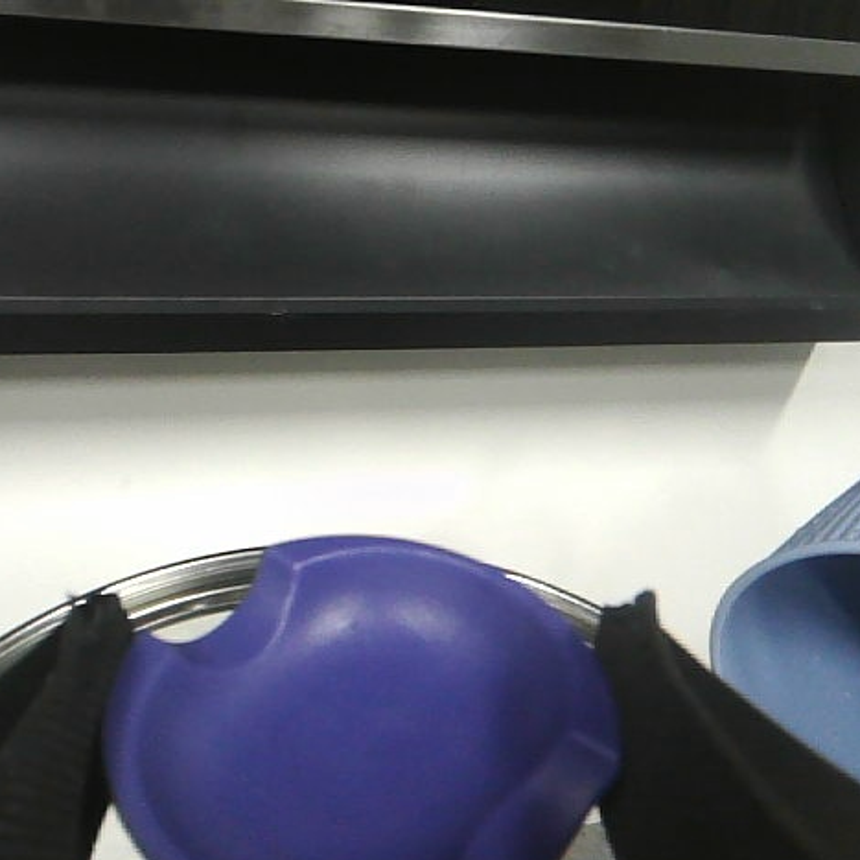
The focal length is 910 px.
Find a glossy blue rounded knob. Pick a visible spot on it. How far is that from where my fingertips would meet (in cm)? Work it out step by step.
Where the fingertips would meet: pixel (364, 663), depth ~ 11.6 cm
Glossy blue rounded knob: pixel (393, 719), depth ~ 10.7 cm
Ahead = object depth - fingertip depth = 10.7 - 11.6 = -0.9 cm
Right of the fingertips ~ 0.3 cm
Down from the fingertips ~ 0.4 cm
Straight-line distance = sqrt(ahead**2 + right**2 + down**2) = sqrt((-0.9)**2 + 0.3**2 + 0.4**2) = 1.0 cm
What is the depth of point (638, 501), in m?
0.494
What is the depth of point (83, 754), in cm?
7.5
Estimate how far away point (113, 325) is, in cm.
33.7
